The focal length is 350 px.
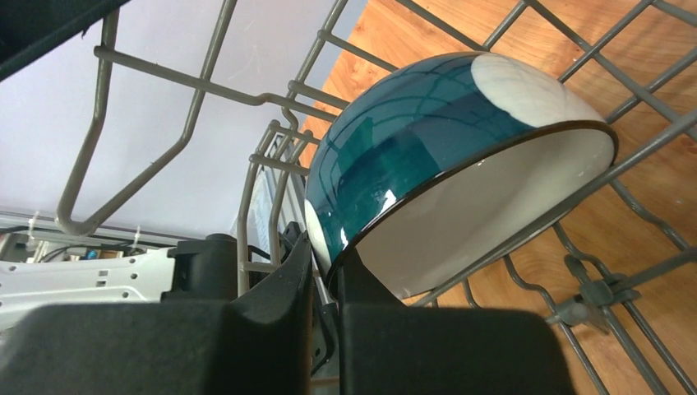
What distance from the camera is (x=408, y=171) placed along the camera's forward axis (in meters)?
0.094

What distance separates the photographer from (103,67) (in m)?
0.151

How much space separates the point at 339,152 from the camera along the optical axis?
11.4 cm

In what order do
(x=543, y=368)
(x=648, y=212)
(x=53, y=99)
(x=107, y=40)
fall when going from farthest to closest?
1. (x=53, y=99)
2. (x=648, y=212)
3. (x=107, y=40)
4. (x=543, y=368)

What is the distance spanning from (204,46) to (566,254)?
20.77 inches

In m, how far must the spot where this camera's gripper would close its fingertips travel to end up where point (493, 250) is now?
0.077

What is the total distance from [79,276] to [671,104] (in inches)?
18.47

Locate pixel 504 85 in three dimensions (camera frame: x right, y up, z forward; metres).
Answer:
(0.046, 0.031, 0.101)

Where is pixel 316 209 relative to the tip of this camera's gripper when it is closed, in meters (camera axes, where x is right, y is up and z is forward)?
(-0.003, 0.015, -0.032)

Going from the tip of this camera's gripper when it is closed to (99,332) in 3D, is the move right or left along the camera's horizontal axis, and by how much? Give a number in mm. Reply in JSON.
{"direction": "left", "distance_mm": 17}

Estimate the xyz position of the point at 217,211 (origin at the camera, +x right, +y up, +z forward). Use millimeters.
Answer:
(-263, -34, 727)

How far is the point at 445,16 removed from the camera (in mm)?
336

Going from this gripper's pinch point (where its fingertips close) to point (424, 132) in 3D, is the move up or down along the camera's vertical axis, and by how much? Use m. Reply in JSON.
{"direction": "up", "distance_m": 0.037}

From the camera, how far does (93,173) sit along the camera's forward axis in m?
0.593

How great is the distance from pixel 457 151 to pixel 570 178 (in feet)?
0.270

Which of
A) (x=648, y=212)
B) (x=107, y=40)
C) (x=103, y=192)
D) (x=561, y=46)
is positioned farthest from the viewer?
(x=103, y=192)

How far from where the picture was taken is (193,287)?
1.128 ft

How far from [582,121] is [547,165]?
0.058 meters

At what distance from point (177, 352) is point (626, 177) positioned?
0.226 m

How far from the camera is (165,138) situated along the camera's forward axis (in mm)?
592

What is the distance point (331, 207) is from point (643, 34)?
0.210 metres

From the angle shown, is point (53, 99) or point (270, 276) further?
point (53, 99)

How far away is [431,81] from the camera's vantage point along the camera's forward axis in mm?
109

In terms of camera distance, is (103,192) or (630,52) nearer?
(630,52)

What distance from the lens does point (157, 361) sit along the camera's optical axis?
31 millimetres

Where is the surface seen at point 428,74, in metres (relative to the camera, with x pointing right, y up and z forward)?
(0.027, 0.039, 0.113)

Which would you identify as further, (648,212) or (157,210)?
(157,210)
